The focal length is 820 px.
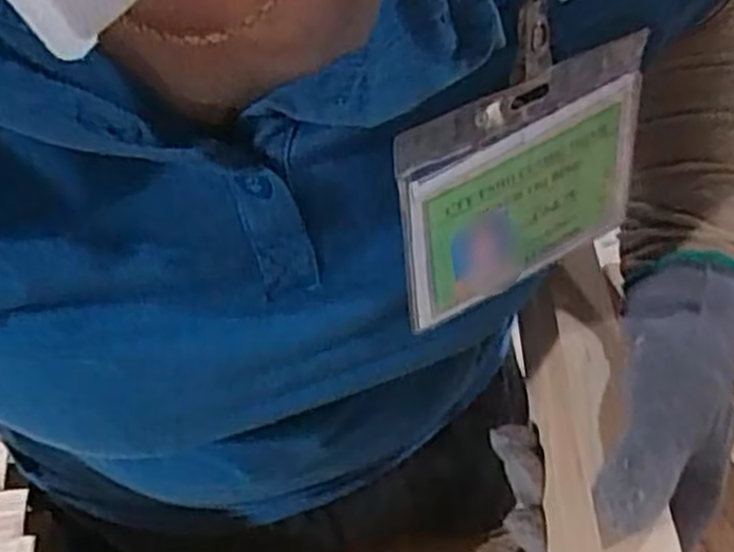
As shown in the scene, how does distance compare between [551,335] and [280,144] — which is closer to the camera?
[280,144]

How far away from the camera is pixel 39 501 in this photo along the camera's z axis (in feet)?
1.53

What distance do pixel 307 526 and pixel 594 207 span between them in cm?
23.8

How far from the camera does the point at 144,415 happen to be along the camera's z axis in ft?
0.91

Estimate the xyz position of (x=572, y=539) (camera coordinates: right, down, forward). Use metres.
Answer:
(0.078, 0.100, 0.308)

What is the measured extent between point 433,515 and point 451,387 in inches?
4.78

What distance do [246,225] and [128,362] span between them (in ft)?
0.19

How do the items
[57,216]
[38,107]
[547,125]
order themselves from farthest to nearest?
[547,125] → [57,216] → [38,107]

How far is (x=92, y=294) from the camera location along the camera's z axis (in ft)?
0.82

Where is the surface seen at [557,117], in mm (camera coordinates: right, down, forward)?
(63, -52, 270)

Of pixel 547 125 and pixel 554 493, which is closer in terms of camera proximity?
pixel 547 125

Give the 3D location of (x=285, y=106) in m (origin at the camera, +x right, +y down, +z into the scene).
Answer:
(-0.025, -0.051, 0.247)

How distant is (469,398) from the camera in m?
0.47

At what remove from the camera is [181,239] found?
0.26 meters

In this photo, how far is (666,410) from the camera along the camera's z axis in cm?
30.5

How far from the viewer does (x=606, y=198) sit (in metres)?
0.31

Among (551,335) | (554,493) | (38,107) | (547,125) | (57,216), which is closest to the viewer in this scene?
(38,107)

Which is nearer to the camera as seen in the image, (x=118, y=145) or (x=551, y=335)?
(x=118, y=145)

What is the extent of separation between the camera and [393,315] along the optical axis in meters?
0.29

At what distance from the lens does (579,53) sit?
10.26 inches

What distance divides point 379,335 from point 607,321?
135mm

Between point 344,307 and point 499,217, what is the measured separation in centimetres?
6.2

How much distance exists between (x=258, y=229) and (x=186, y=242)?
2.3cm
